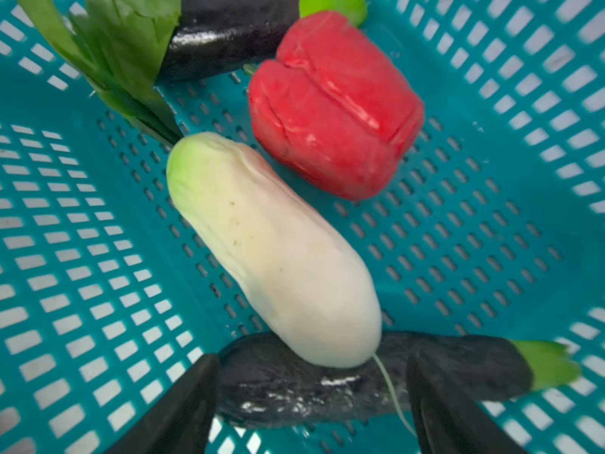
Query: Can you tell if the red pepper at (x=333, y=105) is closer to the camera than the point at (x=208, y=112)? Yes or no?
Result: Yes.
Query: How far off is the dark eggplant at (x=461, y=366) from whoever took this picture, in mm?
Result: 109
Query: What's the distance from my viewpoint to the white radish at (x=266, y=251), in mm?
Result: 107
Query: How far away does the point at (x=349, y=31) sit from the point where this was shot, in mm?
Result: 96
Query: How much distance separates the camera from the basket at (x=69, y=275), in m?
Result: 0.122
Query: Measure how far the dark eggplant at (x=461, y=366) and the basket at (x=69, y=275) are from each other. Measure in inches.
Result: 7.1
